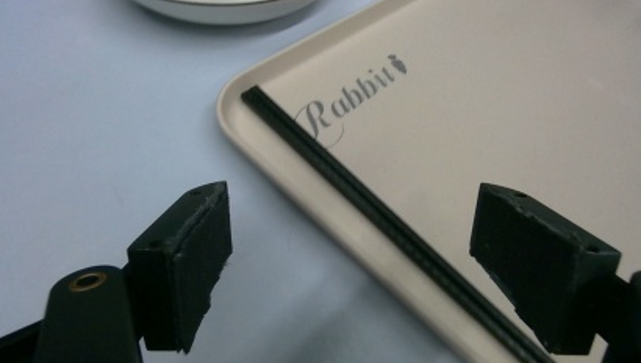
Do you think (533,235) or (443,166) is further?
(443,166)

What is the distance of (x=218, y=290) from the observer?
5.65 inches

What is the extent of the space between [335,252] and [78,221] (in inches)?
4.73

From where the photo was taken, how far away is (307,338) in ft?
0.443

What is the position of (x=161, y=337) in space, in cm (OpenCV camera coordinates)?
(-3.2, 3.1, 6.8)

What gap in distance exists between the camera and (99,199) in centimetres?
16.4

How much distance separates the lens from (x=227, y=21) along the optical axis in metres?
0.218

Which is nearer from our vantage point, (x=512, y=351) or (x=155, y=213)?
(x=512, y=351)

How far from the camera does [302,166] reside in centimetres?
18.0

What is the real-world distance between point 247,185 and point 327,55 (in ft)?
0.376

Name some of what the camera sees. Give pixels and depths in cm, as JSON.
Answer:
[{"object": "chopsticks", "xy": [366, 199], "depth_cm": 16.9}]

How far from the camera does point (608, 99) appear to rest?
22.6cm

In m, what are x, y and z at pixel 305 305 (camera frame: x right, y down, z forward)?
(-0.006, 0.052, 0.142)

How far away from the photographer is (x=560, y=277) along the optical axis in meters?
0.070

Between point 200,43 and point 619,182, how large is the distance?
0.272m

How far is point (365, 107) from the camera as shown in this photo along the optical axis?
208 millimetres

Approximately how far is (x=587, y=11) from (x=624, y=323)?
0.334m
